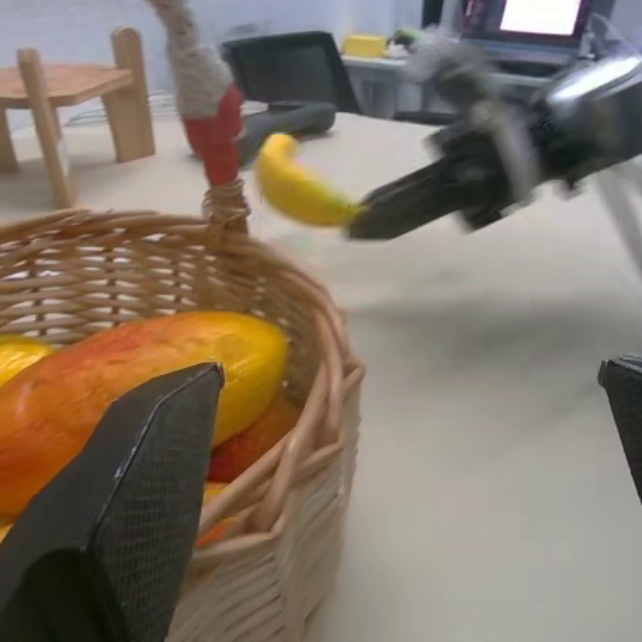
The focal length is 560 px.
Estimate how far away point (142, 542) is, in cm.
6.6
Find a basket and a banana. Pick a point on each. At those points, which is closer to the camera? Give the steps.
Basket: at (58, 277), depth ~ 24.7 cm
Banana: at (332, 210), depth ~ 34.9 cm
Depths: 24.7 < 34.9
Closer to the camera: basket
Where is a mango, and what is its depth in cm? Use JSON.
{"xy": [27, 431], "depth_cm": 16.2}
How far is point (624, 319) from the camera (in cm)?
39.6
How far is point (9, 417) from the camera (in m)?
0.16
